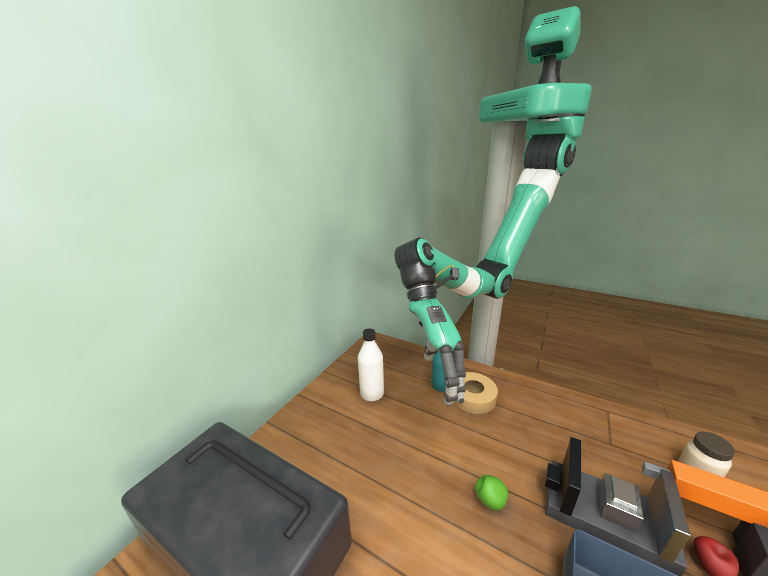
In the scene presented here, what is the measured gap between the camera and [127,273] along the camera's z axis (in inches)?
22.56

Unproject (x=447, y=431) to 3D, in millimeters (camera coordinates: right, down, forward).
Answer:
(166, 374, 826)

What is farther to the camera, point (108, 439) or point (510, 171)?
point (510, 171)

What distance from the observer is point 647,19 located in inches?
95.42

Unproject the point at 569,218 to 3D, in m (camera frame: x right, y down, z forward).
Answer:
(1.856, -0.695, 3.168)

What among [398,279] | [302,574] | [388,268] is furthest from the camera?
[398,279]

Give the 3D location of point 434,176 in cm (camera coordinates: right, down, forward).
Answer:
(27.6, -61.0, 173.2)

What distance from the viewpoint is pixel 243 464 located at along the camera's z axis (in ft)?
1.942

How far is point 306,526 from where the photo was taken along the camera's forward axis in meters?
0.499

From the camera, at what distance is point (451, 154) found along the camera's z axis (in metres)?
1.896

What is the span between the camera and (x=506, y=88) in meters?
2.768

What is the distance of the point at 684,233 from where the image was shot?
9.111 ft

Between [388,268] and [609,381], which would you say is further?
[609,381]

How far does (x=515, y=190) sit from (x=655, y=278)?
2.980 m

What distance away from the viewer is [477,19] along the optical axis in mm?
1849

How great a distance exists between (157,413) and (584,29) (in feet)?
12.320

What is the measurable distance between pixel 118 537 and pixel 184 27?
1003 millimetres

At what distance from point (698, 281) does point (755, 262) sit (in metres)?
0.368

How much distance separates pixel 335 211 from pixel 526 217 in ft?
1.948

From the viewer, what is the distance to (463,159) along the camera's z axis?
6.921 ft

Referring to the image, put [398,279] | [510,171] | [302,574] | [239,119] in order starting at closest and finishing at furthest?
[302,574] → [239,119] → [510,171] → [398,279]

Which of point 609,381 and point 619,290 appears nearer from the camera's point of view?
point 609,381

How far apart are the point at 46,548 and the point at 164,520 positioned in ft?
0.789
